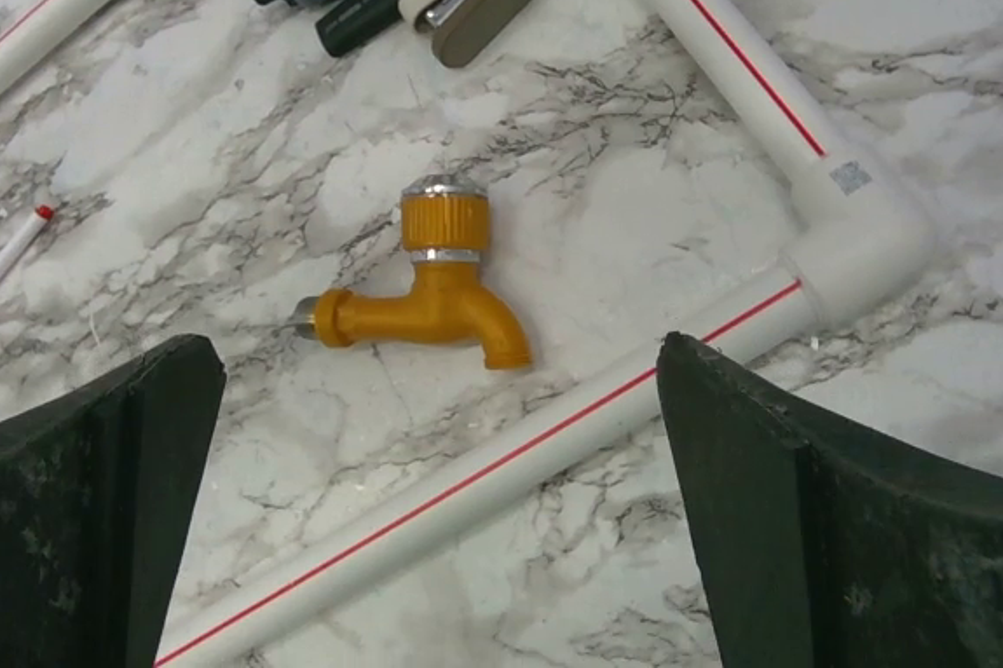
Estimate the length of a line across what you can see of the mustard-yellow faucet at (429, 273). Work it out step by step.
Real span ≈ 6.8 cm
Edge pixels: (420, 343), (442, 184)
Span in the image = √((442 - 420)² + (343 - 184)²) = 161 px
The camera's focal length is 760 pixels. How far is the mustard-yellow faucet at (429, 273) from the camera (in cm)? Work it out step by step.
Distance from the camera = focal length × real span / span in the image = 760 × 6.8 / 161 = 32.1 cm
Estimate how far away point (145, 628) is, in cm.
11.5
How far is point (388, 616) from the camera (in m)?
0.320
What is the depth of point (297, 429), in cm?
35.6
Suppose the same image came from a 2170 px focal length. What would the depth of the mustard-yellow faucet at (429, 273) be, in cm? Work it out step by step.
Distance from the camera = focal length × real span / span in the image = 2170 × 6.8 / 161 = 91.7 cm
